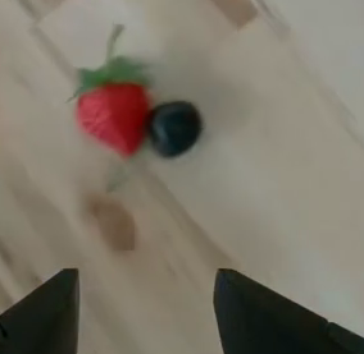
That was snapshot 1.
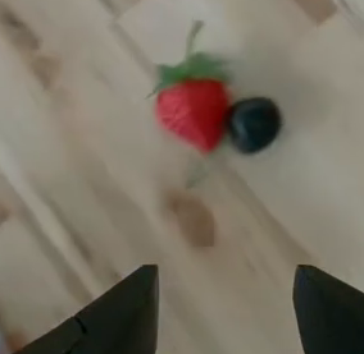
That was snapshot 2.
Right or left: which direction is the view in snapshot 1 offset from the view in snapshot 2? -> right
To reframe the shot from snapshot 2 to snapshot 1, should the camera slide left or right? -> right
